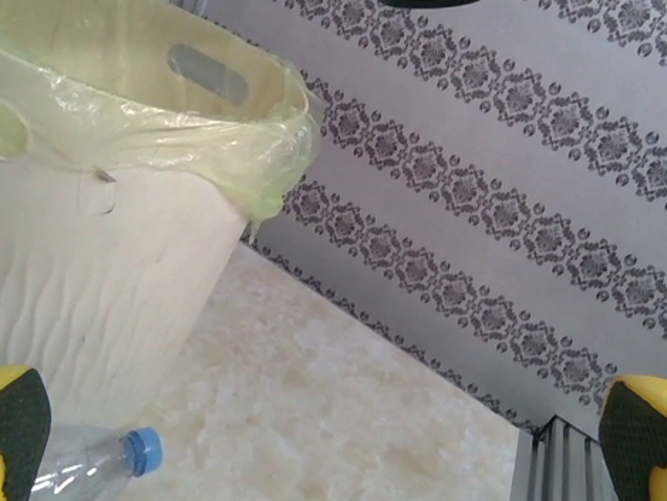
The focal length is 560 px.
Prompt: The gripper should line up with the blue-capped bottle located at 101,474; which way should it move sideways?
Response: left

Prompt: vertically in the picture, does the bin located at 59,275 go down or up to reach the blue-capped bottle located at 101,474?
Response: down

Prompt: To be centred horizontally in the shot, must the bin located at 59,275 move to the right or to the left?
Response: right

